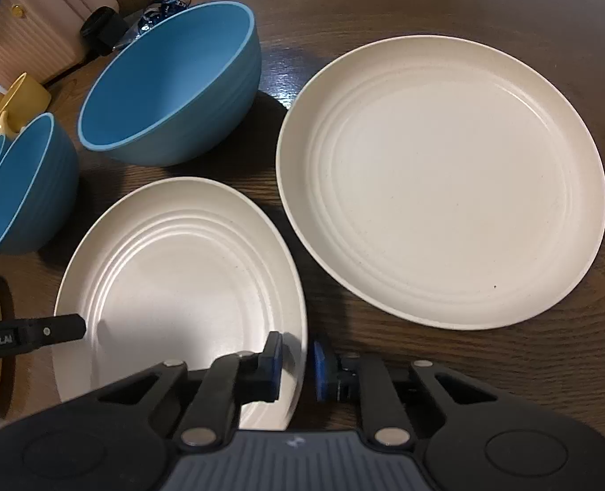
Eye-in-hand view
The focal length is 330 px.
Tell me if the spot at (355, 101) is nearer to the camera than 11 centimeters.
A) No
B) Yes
A
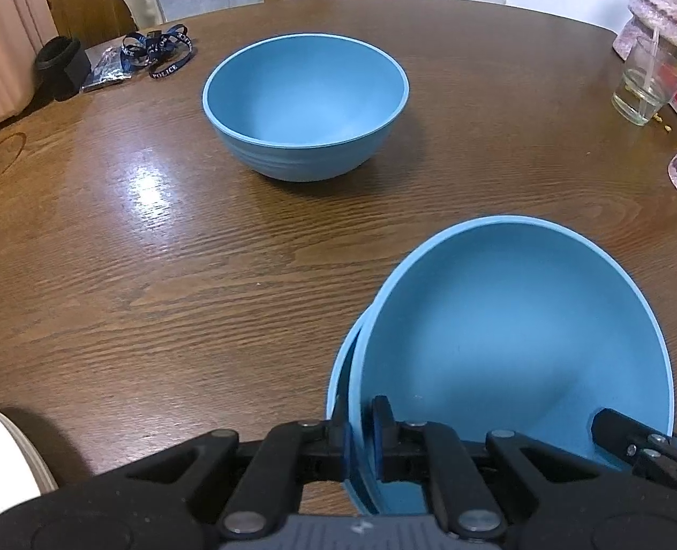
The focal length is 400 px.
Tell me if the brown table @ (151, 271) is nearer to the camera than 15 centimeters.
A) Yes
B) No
B
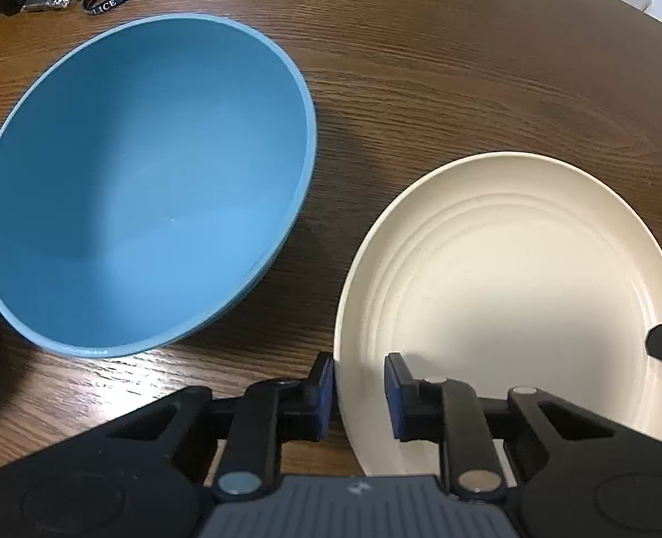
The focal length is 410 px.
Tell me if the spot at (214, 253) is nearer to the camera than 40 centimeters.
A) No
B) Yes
B
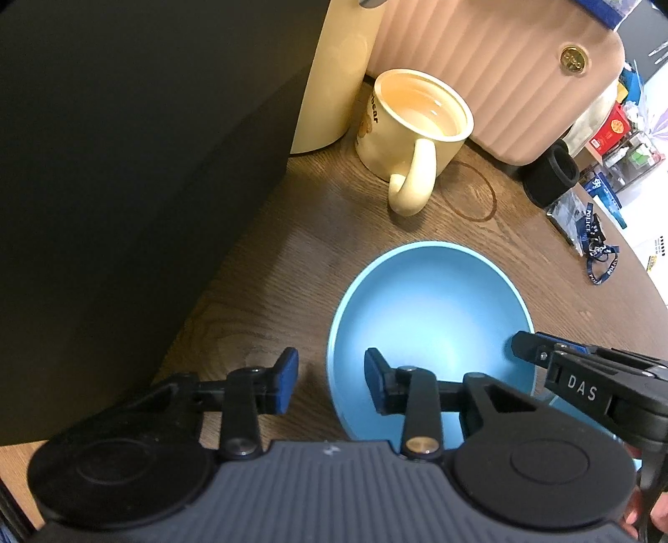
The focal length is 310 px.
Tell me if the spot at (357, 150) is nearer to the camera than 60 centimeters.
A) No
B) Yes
B
